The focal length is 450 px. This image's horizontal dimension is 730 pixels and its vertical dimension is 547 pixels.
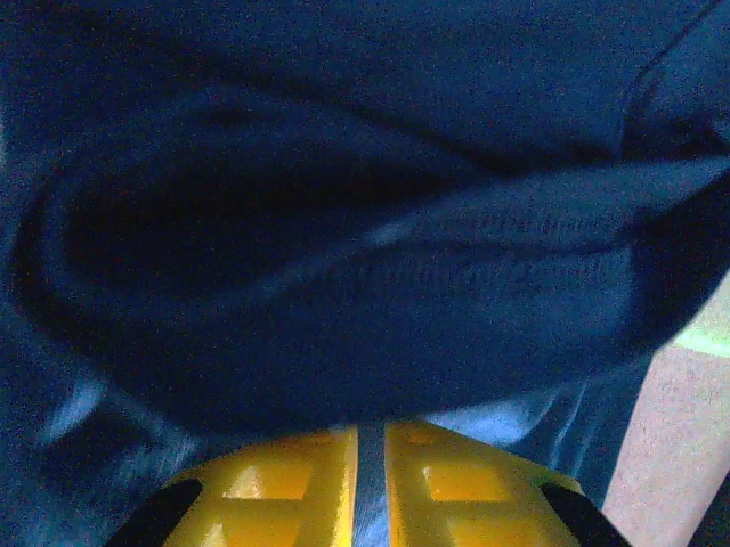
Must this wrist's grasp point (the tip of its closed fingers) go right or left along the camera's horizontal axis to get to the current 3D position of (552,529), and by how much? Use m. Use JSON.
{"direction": "right", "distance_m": 0.022}

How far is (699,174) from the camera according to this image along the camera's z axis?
0.409 ft

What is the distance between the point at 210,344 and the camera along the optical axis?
7.6cm

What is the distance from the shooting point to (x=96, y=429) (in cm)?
7.3

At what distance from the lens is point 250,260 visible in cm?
7.9

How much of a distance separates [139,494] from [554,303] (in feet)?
0.321

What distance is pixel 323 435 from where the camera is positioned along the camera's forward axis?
79 millimetres

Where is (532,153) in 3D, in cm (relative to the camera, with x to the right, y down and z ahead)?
(4.8, -3.5, 12.7)

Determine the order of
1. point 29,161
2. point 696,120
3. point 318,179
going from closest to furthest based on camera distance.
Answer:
1. point 29,161
2. point 318,179
3. point 696,120

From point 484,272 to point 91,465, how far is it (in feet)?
0.277

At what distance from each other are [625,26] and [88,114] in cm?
15.4

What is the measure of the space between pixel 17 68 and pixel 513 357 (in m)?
0.103

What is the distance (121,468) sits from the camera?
76 mm

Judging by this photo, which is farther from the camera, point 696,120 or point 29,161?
point 696,120

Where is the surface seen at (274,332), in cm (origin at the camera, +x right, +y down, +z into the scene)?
(-1.6, 1.1, 8.1)

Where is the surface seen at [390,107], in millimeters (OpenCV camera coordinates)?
(6, -36, 96)

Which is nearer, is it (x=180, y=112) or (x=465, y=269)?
(x=180, y=112)

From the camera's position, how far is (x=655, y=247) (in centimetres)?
12.8

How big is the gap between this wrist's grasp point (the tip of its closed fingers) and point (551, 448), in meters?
0.092

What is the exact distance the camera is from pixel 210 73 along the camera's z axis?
0.242ft

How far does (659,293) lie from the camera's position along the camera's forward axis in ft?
0.407

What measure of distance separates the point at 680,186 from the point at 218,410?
134mm

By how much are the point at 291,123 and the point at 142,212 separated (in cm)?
3.0

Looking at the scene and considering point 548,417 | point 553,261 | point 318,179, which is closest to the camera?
point 318,179

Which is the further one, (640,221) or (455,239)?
(640,221)

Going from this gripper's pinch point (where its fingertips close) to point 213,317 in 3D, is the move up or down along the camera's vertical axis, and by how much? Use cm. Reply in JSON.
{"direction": "up", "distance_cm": 2.7}

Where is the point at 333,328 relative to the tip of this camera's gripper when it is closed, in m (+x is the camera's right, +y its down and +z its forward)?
(-0.007, -0.023, -0.008)
